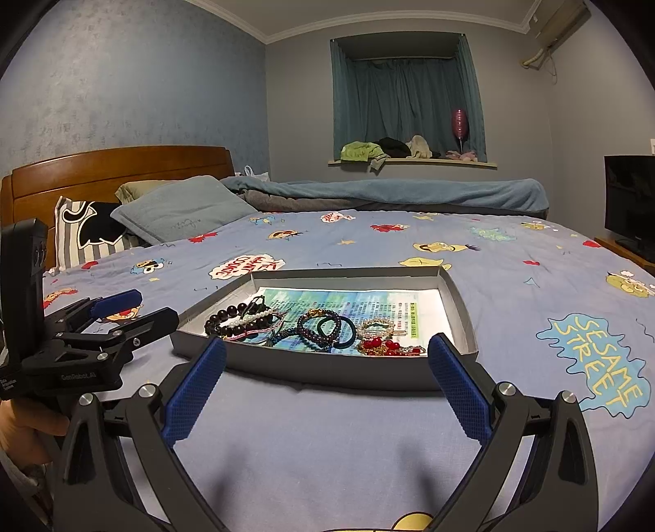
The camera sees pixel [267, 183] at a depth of 139.0 cm.
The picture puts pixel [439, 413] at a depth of 13.7 cm.
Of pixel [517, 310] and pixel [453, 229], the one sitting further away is pixel [453, 229].
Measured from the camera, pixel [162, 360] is 21.7 cm away.
